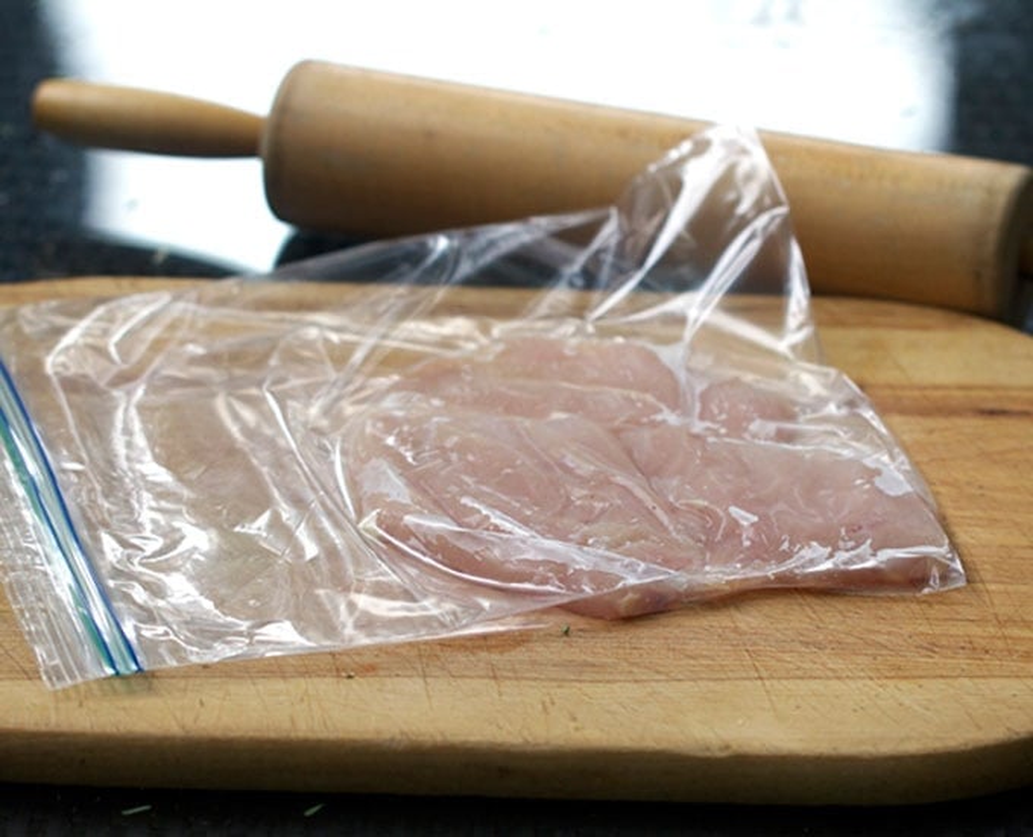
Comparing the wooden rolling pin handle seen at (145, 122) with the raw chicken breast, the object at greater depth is the wooden rolling pin handle.
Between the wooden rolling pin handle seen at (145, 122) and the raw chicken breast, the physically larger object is the raw chicken breast.
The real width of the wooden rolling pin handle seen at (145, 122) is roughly 23 millimetres.
